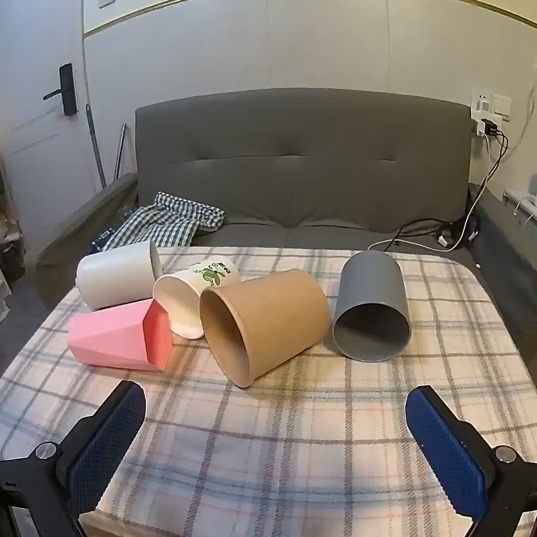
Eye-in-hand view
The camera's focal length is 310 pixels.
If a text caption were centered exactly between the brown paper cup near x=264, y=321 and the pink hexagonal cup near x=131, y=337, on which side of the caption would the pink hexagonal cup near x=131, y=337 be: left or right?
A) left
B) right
A)
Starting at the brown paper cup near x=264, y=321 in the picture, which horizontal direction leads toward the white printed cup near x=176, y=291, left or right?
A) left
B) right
A)
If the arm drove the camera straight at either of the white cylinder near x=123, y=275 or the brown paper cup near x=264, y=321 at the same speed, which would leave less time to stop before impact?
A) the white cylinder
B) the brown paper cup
B)
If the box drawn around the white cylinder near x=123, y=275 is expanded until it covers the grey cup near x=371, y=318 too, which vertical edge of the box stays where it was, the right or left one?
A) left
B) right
A)
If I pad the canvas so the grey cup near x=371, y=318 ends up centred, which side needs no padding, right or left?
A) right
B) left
B)
